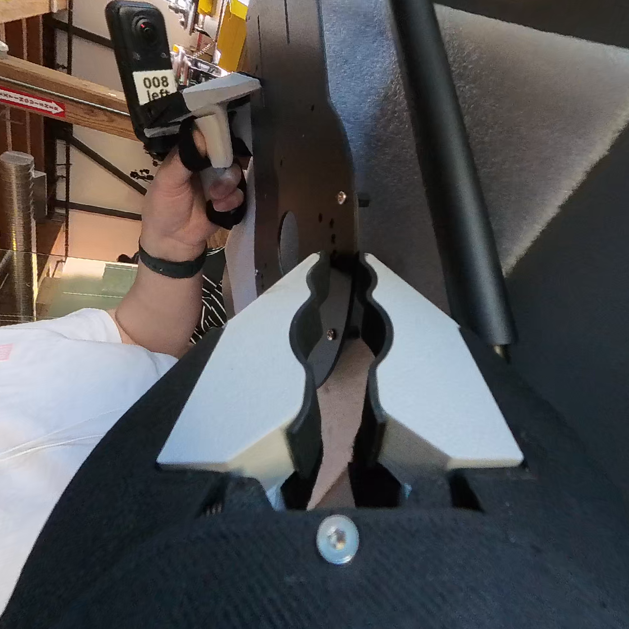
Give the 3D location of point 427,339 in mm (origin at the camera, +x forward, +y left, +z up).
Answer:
(89, -29, -6)

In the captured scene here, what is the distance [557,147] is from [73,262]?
4220 millimetres

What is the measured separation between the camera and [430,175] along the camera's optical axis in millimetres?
113

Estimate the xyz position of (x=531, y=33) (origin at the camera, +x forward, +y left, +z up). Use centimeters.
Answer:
(9.9, -6.7, 8.6)

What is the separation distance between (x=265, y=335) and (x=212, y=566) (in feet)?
0.17

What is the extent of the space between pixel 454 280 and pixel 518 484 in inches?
2.31

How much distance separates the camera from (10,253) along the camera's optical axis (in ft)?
16.64

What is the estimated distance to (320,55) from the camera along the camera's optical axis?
15.4 cm

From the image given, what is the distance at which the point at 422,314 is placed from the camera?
9.8 centimetres

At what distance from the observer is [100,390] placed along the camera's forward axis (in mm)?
327

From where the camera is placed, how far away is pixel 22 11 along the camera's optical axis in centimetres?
473.9

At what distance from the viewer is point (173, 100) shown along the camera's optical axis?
26.9 cm

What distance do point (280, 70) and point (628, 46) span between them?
173 mm

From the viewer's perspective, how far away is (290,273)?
0.12 meters

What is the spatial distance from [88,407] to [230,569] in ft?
1.03

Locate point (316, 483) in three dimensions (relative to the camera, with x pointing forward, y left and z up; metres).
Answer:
(0.201, -0.003, -0.088)

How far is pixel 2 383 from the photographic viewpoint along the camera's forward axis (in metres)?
0.31

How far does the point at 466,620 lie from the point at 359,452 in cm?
12.3
